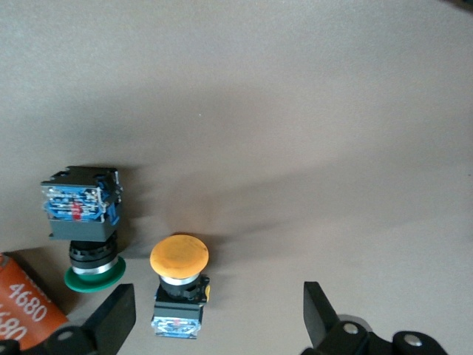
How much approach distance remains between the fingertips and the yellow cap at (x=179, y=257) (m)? 0.026 m
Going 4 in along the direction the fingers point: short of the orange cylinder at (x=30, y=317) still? no
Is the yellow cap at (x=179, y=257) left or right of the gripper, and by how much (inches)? 1.1 in left
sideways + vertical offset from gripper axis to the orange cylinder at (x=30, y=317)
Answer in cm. 14.2 cm left; 4.2 cm down
